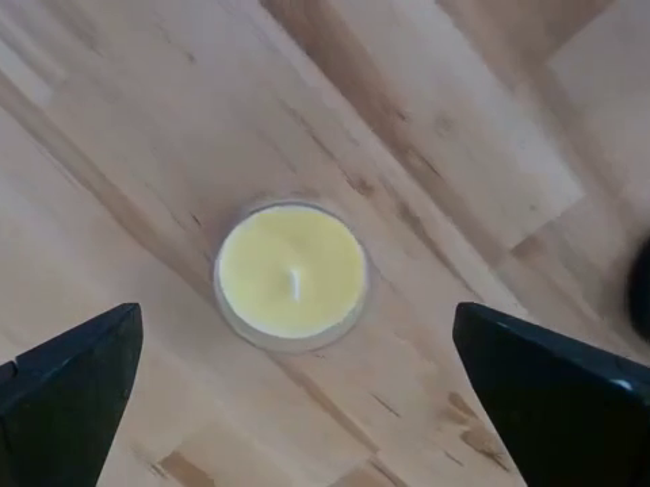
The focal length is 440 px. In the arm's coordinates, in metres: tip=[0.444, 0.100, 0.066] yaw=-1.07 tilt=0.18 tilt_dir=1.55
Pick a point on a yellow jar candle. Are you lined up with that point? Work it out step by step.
Yellow jar candle: at (291, 275)
Spot straight below the gripper: (314, 272)
Offset right in the picture ≈ -0.007 m
Offset up in the picture ≈ -0.001 m
Picture right, in the arm's axes = (cos(yaw), sin(yaw)) = (cos(-1.07), sin(-1.07)) = (0.480, -0.877)
Picture up, in the arm's axes = (-sin(yaw), cos(yaw)) = (0.877, 0.480)
Move = offset right × picture right + offset up × picture up = -0.007 × (0.480, -0.877) + (-0.001) × (0.877, 0.480) = (-0.004, 0.006) m
Goal = tip + move = (0.444, 0.100) + (-0.004, 0.006) = (0.440, 0.106) m
Length of the move = √((-0.004)² + 0.006²) = 0.007 m
Lined up (within 0.02 m)? 0.007 < 0.02, so yes
